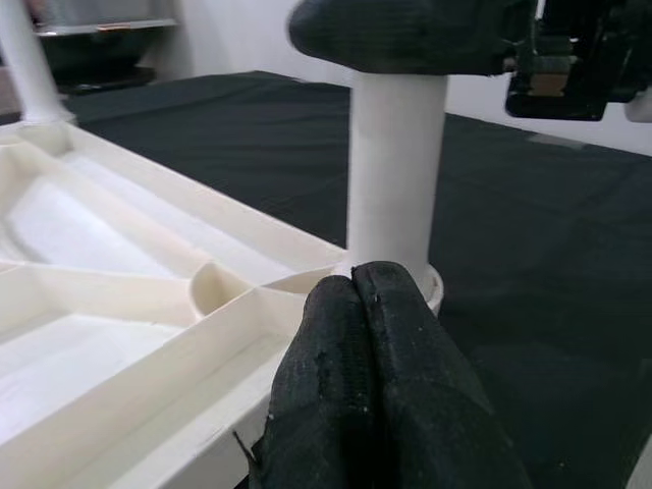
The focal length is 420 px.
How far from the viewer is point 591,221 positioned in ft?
1.006

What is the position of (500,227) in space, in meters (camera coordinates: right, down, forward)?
(0.125, -0.013, 0.296)

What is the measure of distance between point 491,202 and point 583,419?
7.94 inches

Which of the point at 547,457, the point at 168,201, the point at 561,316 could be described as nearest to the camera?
the point at 547,457

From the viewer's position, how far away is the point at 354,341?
6.7 centimetres

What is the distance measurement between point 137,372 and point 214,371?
3.0 cm

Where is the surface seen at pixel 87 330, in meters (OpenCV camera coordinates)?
(-0.115, 0.041, 0.199)

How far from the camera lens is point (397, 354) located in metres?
0.063

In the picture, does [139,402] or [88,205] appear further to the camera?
[88,205]

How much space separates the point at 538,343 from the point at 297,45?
0.172 meters

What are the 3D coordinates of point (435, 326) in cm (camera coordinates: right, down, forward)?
(1.8, 1.4, 7.0)

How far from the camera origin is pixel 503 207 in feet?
1.072

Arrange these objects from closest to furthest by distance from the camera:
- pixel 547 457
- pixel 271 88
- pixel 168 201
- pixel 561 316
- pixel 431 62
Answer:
pixel 431 62, pixel 547 457, pixel 561 316, pixel 168 201, pixel 271 88

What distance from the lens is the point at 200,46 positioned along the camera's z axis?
925mm

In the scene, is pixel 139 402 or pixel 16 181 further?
pixel 16 181

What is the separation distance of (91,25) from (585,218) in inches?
39.69

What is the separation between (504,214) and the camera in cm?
31.5

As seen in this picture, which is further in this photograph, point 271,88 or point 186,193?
point 271,88

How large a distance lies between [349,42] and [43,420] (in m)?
0.141

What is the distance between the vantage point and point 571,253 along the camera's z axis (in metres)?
0.268

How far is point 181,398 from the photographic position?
153mm

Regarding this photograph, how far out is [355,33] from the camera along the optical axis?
0.368 ft

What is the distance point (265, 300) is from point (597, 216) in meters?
0.277
